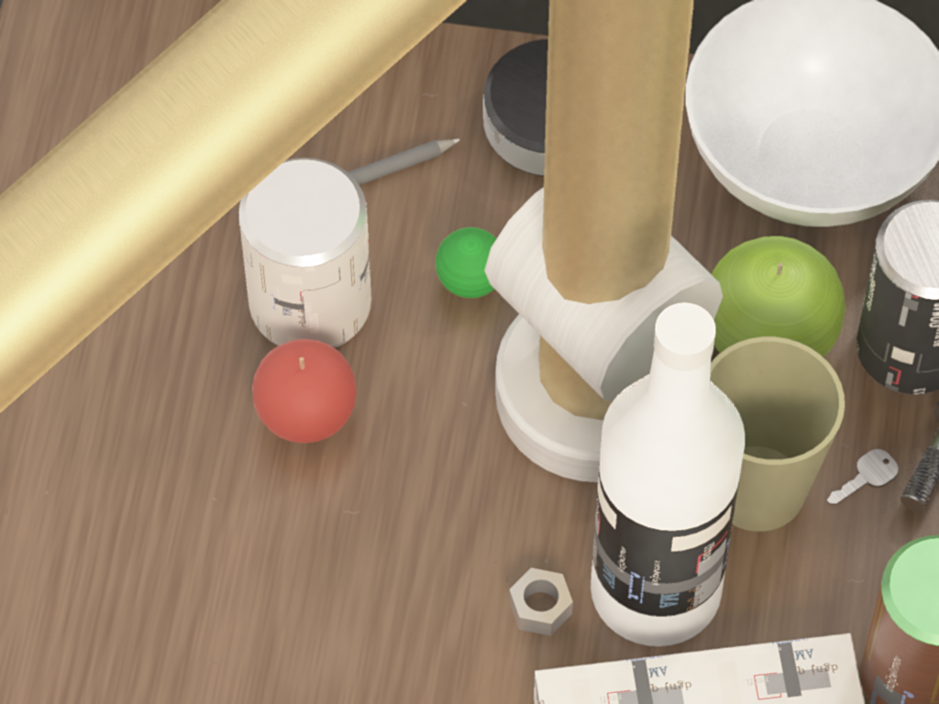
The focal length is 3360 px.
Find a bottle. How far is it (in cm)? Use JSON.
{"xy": [667, 489], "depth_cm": 176.1}
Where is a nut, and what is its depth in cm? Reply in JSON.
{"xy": [545, 585], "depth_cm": 193.5}
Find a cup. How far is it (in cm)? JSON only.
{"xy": [778, 423], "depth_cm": 196.3}
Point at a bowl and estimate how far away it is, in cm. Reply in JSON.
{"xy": [816, 108], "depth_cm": 210.3}
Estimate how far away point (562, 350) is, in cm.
187.3
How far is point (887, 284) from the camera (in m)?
1.918
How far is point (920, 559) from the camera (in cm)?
181.9
